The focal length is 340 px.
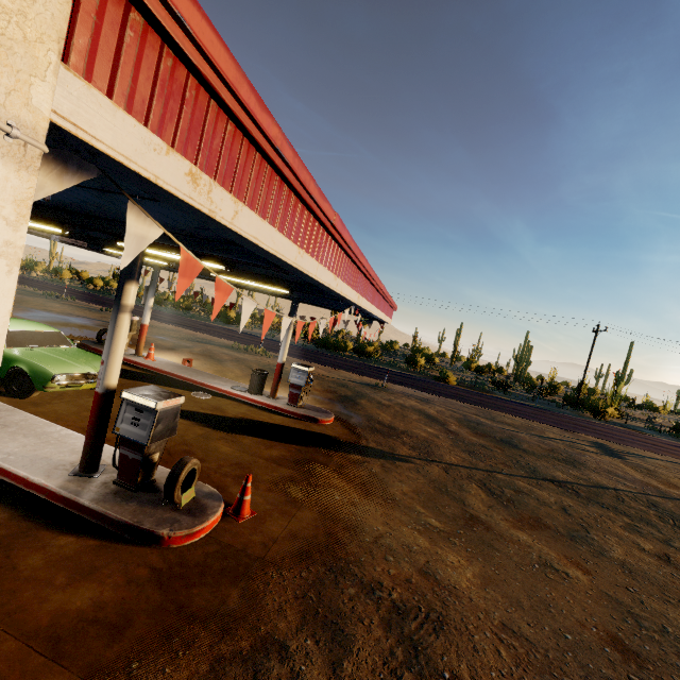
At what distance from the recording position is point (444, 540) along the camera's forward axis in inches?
257

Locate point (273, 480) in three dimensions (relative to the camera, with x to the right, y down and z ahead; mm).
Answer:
(-1414, 2997, 7238)

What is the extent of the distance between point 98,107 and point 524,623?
7.09 metres

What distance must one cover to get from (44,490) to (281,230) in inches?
213

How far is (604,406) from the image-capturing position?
28922 mm

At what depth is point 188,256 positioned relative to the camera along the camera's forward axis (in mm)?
2479

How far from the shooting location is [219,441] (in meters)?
8.46

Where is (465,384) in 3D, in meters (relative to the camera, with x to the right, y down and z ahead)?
(11.85, 4.15, 32.00)

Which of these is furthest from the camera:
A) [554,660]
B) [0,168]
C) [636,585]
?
[636,585]

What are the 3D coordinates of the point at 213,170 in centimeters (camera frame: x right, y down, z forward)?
(-75, -101, 202)

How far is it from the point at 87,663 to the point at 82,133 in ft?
14.3

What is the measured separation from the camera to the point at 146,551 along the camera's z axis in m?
4.52

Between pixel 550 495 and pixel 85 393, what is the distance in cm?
1347

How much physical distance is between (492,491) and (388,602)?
5892mm

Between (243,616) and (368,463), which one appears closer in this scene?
(243,616)

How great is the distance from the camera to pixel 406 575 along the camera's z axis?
527cm

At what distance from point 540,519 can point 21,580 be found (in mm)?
9704

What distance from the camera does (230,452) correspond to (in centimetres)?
805

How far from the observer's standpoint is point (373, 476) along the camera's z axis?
863 cm

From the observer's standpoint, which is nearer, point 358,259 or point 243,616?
point 243,616

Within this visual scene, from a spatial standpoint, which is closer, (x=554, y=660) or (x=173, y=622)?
(x=173, y=622)

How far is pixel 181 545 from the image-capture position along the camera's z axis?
477 centimetres

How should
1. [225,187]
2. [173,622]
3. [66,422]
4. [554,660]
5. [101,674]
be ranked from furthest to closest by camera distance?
[66,422]
[554,660]
[173,622]
[101,674]
[225,187]
